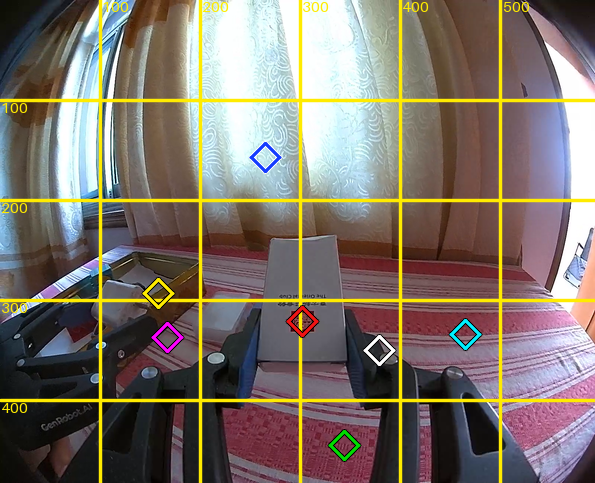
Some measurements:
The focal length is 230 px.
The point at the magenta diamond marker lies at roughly 0.232m from the camera.
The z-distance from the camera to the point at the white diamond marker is 0.082m.
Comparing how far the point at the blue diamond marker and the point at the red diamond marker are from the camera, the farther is the point at the blue diamond marker.
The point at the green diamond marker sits 0.123m from the camera.
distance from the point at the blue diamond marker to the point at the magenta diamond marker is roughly 0.351m
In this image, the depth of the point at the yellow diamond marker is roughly 0.235m.
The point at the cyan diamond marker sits 0.216m from the camera.
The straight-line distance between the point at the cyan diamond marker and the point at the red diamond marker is 0.241m.
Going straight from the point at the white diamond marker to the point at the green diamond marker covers 0.110m.
